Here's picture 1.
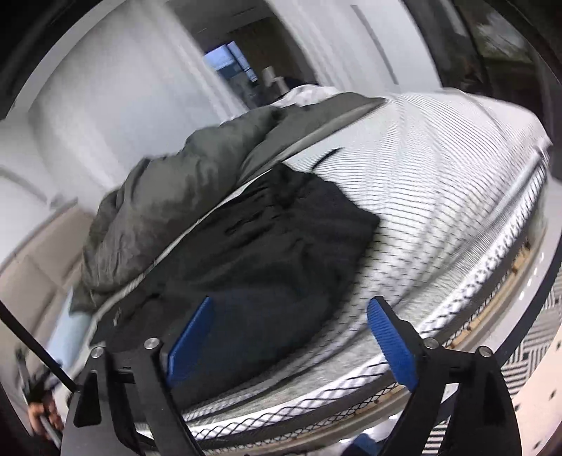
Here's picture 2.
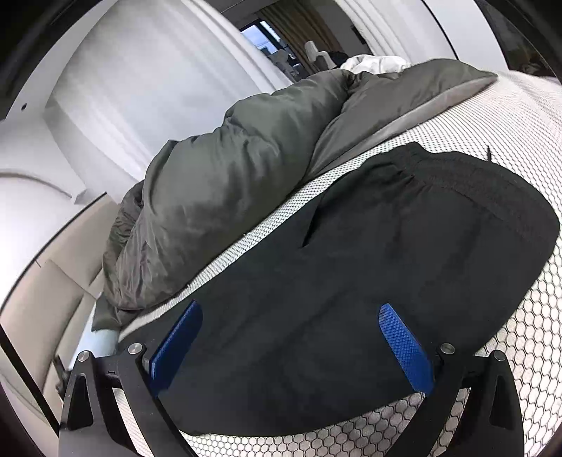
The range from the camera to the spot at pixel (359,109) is 395mm.
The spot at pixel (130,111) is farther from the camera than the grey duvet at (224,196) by 673mm.
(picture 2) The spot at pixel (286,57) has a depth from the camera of 2327mm.
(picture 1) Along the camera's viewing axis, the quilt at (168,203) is 611mm out.
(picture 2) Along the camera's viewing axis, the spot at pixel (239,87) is 1252mm out.
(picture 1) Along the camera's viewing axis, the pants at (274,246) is 266mm out.
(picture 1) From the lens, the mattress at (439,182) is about 203mm away.
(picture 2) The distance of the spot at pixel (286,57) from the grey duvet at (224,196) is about 3204mm.
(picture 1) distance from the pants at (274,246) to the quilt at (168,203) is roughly 515mm
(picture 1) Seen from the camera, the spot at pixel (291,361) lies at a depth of 187mm.
